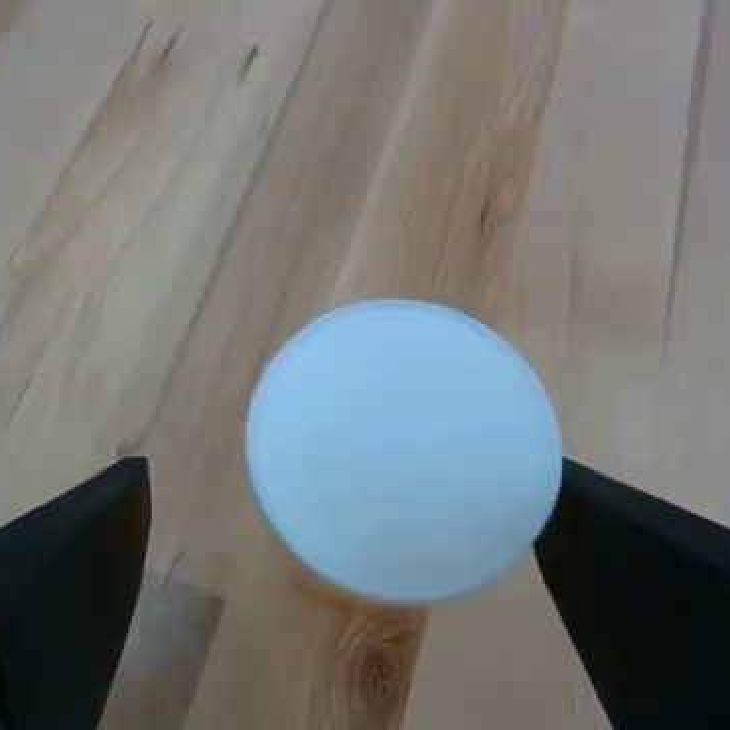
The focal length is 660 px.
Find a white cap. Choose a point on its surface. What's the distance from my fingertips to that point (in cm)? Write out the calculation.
Where the fingertips would meet: at (337, 485), depth ≈ 11.0 cm
White cap: at (406, 447), depth ≈ 9.1 cm
Ahead = object depth - fingertip depth = 9.1 - 11.0 = -1.9 cm
Right of the fingertips ≈ 0.8 cm
Down from the fingertips ≈ -0.8 cm
Total distance = √(ahead² + right² + down²) = √((-1.9)² + 0.8² + (-0.8)²) = 2.2 cm
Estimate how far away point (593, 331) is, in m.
0.174
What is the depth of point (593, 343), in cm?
17.2
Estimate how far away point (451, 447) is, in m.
0.092
